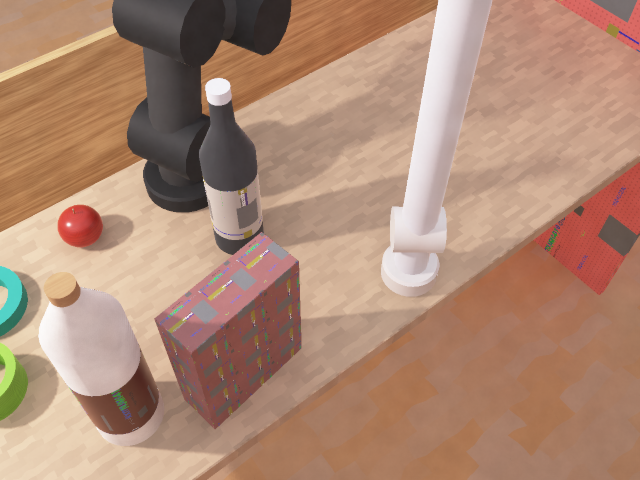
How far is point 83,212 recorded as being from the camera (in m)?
1.028

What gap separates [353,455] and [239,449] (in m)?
0.717

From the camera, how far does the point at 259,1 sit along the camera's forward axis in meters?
0.935

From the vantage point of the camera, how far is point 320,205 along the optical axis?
111.4 centimetres

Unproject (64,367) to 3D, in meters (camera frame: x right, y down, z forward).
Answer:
(-0.259, 0.129, 0.702)

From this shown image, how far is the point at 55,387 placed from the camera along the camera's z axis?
0.926 m

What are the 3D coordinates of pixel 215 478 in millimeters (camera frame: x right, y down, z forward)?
(-228, 521, 1515)

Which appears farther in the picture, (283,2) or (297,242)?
(297,242)

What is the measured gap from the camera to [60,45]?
237.9cm

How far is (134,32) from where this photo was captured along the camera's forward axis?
2.944ft

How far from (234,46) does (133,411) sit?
840mm

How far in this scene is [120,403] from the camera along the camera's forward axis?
78.4 centimetres

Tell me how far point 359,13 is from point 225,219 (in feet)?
2.645

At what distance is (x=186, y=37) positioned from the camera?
34.47 inches

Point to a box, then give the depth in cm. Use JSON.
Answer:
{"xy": [234, 328], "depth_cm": 76.3}

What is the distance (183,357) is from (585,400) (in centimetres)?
119.0

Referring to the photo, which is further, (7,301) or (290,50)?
(290,50)

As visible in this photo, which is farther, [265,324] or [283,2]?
[283,2]
